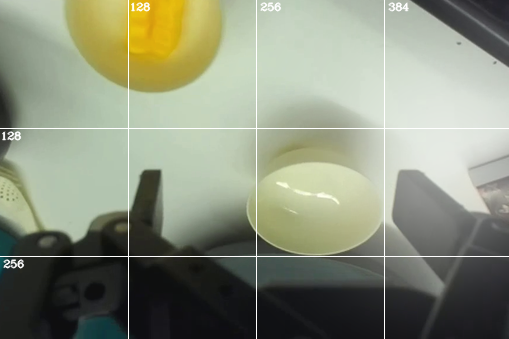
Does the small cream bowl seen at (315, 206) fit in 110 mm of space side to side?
yes

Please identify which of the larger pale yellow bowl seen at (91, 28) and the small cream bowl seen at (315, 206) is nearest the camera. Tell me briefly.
the larger pale yellow bowl

